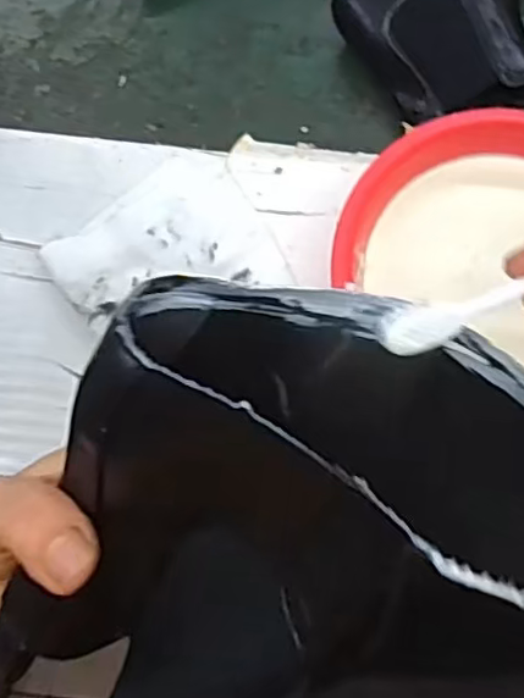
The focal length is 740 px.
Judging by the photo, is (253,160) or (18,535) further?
(253,160)

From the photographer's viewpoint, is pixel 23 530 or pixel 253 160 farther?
pixel 253 160

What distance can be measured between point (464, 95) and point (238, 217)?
0.606ft

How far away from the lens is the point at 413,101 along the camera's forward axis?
52.0 cm

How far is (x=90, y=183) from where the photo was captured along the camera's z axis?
531 millimetres

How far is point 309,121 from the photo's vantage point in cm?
55.6

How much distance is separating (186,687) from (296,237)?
29.6 cm

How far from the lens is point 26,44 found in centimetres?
61.8

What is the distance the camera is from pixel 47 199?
1.755 feet

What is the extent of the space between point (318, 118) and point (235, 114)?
2.57 inches

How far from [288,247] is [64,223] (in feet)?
0.502

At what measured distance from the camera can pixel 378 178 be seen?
0.424m

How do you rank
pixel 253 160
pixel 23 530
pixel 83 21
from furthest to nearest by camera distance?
pixel 83 21, pixel 253 160, pixel 23 530

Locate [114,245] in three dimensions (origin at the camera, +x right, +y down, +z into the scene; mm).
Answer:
(-96, -72, 512)

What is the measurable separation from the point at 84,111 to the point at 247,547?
1.444 feet

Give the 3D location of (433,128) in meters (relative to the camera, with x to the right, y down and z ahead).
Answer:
(0.102, -0.132, 0.421)

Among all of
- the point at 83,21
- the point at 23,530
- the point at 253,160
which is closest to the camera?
the point at 23,530

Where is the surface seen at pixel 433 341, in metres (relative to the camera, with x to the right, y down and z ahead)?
(0.064, -0.004, 0.277)

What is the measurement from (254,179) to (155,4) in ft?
0.728

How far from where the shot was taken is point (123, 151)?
0.532m

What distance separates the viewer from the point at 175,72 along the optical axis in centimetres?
58.8

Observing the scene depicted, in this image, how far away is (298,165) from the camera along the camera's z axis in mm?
512
